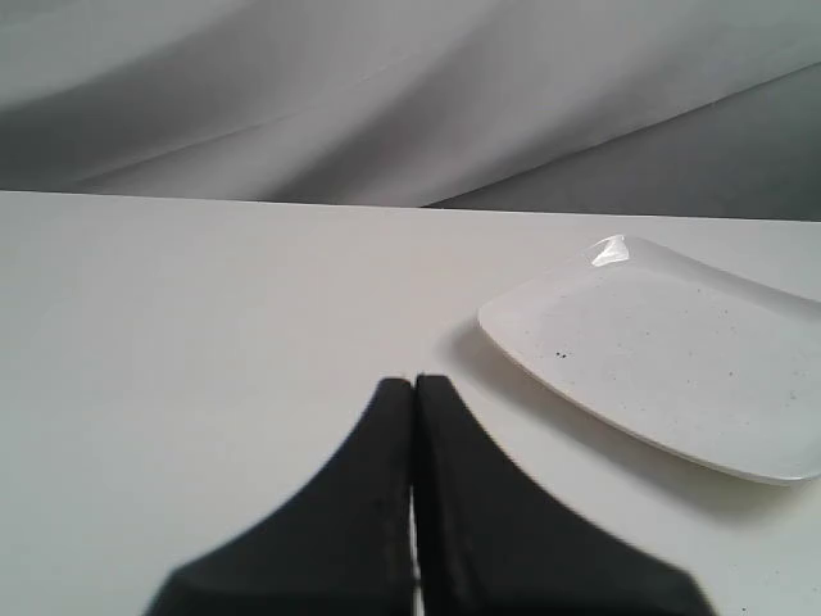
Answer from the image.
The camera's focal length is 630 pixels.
(1) 10 centimetres forward along the gripper axis — would that still leave it short of the glossy white square plate at (690, 356)? Reply YES or NO.
Solution: YES
(2) Is the glossy white square plate at (690, 356) on the left or right of the gripper as seen in the photo?
Solution: Right
